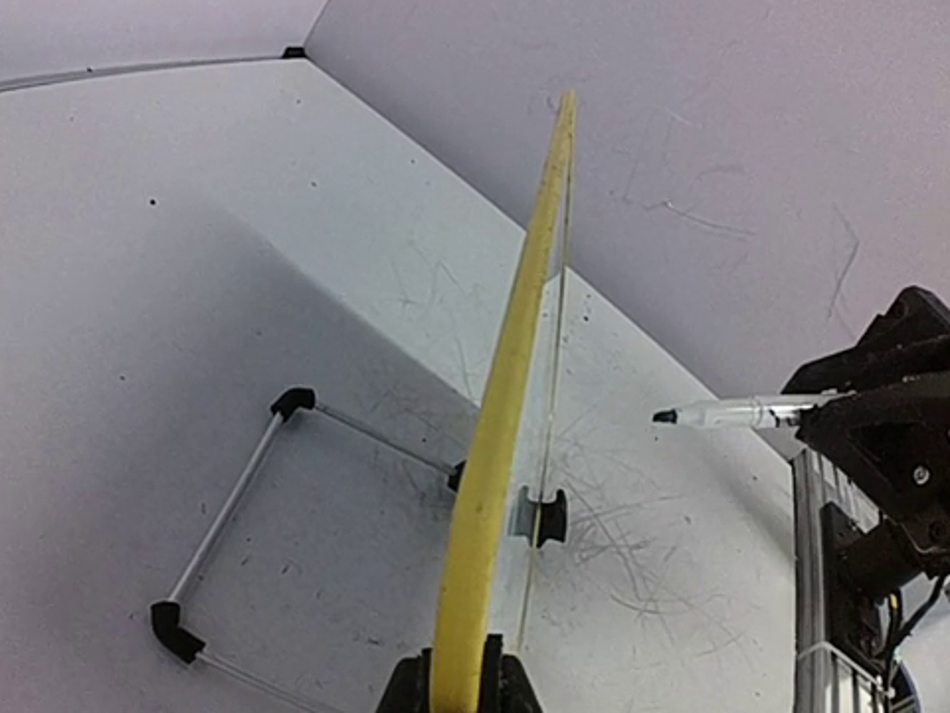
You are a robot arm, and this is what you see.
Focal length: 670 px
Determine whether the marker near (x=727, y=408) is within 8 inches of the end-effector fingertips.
yes
